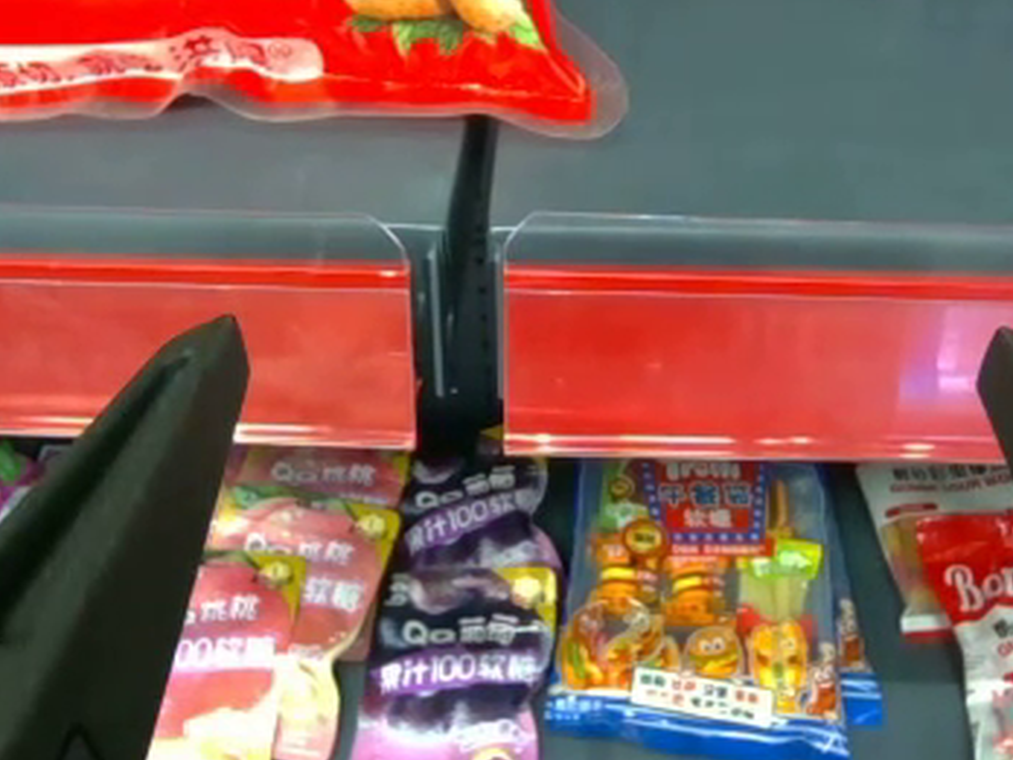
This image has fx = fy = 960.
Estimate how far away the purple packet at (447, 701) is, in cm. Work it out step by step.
Physical size ≈ 10.0 cm
Edge pixels: (365, 695), (531, 709)
Apparent size = √((531 − 365)² + (709 − 695)²) = 167 px
Depth = focal length × physical size ÷ apparent size = 960 × 10.0 ÷ 167 = 57.5 cm
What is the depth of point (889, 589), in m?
0.603
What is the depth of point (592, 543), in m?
0.625
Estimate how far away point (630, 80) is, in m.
0.253
